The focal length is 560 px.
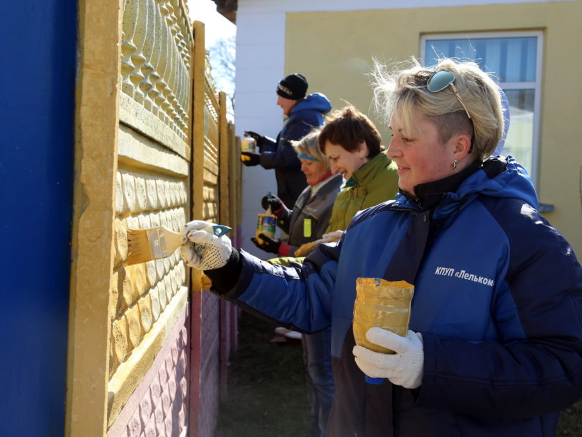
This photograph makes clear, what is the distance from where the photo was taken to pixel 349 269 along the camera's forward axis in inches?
71.6

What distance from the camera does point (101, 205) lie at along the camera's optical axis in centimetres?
120

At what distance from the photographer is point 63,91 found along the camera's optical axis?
1.18m

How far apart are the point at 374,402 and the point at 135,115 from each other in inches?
41.3

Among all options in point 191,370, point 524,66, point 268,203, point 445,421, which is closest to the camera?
point 445,421

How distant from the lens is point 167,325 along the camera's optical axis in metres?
2.15

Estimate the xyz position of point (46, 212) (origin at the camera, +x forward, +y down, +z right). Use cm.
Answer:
(115, -1, -51)

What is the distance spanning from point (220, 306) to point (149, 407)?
9.54 ft

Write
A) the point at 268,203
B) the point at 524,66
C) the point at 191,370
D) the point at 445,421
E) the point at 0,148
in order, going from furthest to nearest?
the point at 524,66, the point at 268,203, the point at 191,370, the point at 445,421, the point at 0,148

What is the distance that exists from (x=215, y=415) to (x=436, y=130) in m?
3.24

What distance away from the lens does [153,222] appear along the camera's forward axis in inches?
76.6

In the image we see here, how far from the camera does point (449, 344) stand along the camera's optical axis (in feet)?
4.62

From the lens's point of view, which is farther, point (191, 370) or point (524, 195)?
point (191, 370)

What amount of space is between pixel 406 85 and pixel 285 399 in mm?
3758

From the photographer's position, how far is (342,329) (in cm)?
179

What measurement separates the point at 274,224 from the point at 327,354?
121cm

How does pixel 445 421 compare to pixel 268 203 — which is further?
pixel 268 203

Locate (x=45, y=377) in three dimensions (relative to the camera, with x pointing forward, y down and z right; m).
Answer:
(1.17, 0.34, -0.52)

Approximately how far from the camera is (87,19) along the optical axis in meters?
1.18

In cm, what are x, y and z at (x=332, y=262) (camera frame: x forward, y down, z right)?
(200, 16, 15)

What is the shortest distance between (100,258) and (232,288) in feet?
2.29

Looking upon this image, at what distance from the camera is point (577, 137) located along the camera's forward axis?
6.77 m

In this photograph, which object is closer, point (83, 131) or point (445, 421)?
point (83, 131)
